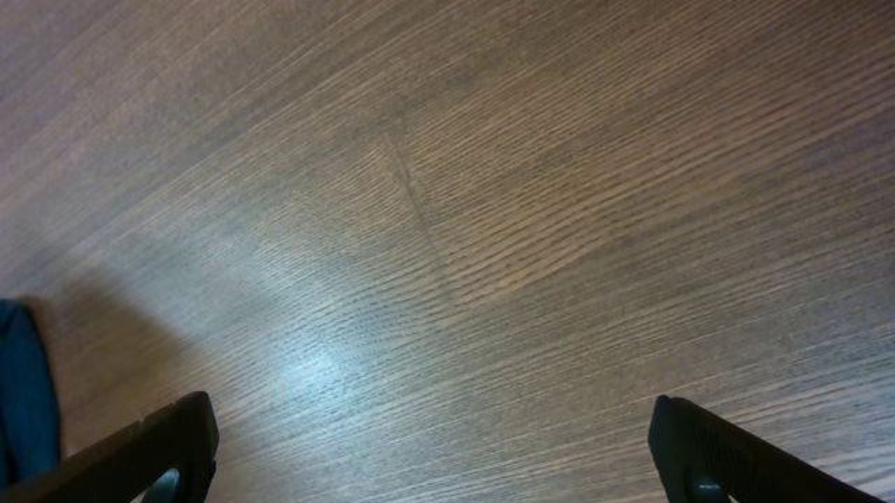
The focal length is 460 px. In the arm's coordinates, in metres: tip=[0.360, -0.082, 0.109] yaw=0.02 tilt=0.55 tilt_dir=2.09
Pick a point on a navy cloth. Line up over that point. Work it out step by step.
Navy cloth: pixel (30, 407)
Where the gripper would land: (517, 339)
Offset right in the image ≈ -0.329 m
Offset up in the image ≈ -0.063 m
Image right, in the arm's axes = (cos(yaw), sin(yaw)) = (cos(0.02), sin(0.02)) = (1.000, 0.020)
Image up, in the arm's axes = (-sin(yaw), cos(yaw)) = (-0.020, 1.000)
Move = offset right × image right + offset up × image up = -0.329 × (1.000, 0.020) + (-0.063) × (-0.020, 1.000) = (-0.328, -0.070) m
New position = tip + move = (0.360, -0.082) + (-0.328, -0.070) = (0.032, -0.152) m
Length of the move = √((-0.328)² + (-0.070)²) = 0.335 m
Lined up already (within 0.02 m)? 0.335 ≥ 0.02, so no
